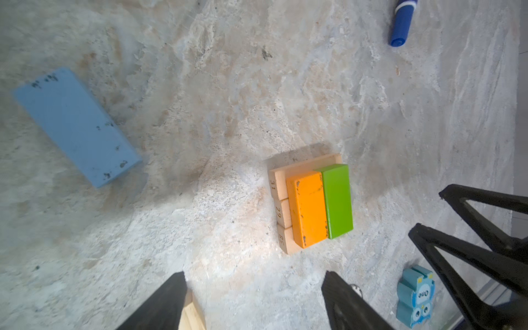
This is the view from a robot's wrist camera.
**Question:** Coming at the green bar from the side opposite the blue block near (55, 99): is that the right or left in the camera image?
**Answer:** Right.

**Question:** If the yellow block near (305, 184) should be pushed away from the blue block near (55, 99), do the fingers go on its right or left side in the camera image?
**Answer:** Left.

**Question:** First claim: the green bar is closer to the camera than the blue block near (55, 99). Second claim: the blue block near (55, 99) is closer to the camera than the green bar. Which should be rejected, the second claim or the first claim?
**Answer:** The first claim.

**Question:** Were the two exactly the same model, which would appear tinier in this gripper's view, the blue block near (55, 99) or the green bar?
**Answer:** The green bar.

